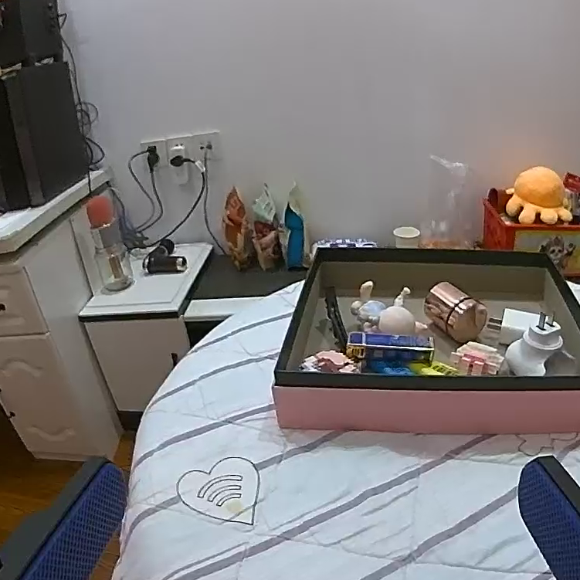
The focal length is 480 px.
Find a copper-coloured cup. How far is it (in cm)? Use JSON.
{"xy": [455, 310], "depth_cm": 45.6}
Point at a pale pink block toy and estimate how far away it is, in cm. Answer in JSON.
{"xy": [476, 357], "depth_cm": 39.6}
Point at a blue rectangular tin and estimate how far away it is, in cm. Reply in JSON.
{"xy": [388, 344], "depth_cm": 42.9}
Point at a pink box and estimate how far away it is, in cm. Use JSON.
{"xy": [443, 410], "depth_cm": 36.5}
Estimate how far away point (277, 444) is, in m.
0.381
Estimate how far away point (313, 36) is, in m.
1.130
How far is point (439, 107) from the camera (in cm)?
121.5
